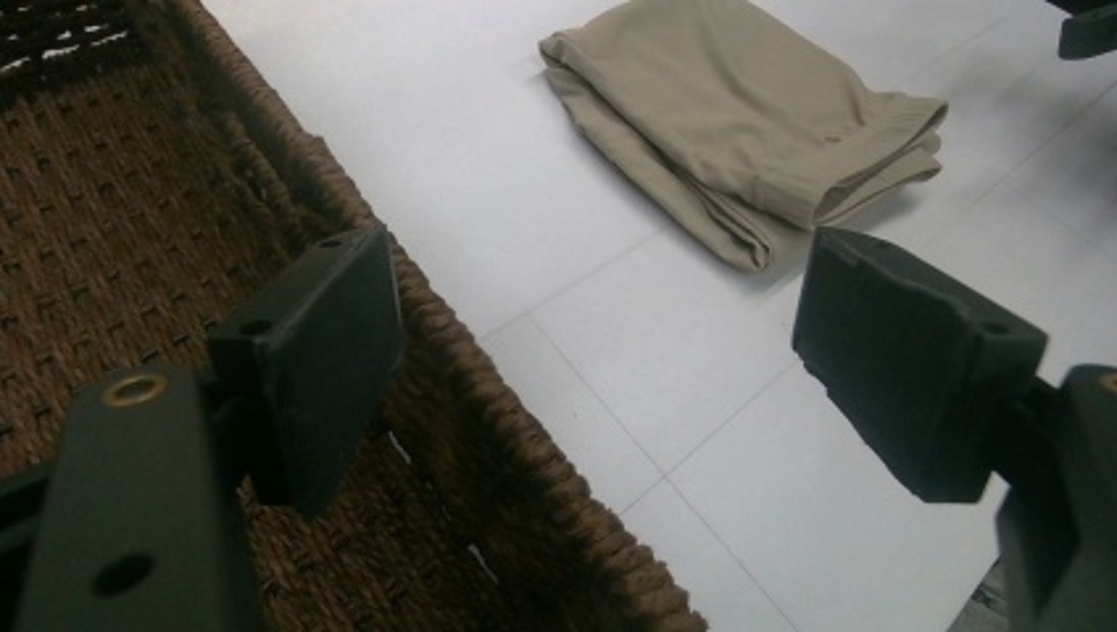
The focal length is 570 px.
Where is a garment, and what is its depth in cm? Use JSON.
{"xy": [749, 119], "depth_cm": 31.3}
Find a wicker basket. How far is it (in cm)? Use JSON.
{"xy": [117, 222], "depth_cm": 24.9}
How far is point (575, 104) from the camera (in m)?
0.323
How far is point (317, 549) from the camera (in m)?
0.193
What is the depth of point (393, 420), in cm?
19.8
